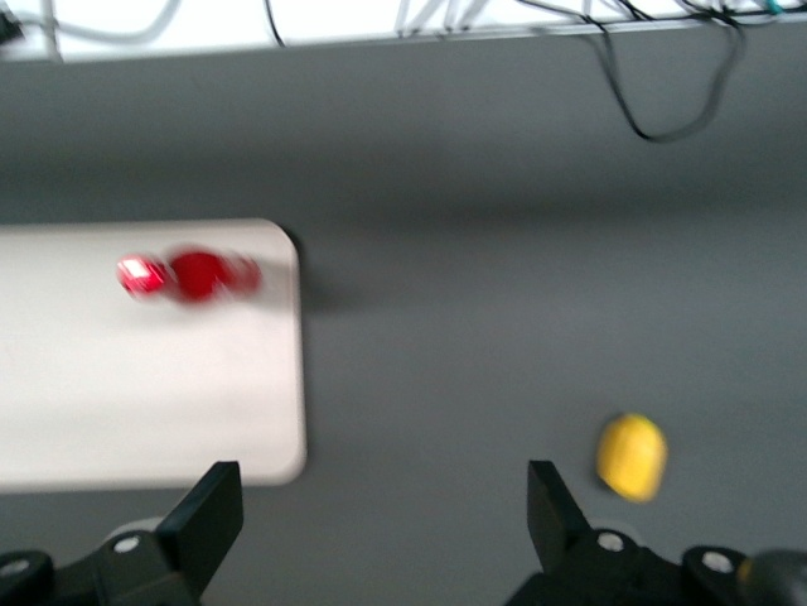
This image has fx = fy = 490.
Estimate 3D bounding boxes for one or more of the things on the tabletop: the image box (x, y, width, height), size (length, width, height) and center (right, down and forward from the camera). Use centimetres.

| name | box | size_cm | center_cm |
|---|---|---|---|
| yellow object | [598, 414, 69, 88] | [9.1, 7.3, 3.7] | [24.0, 16.3, 49.4] |

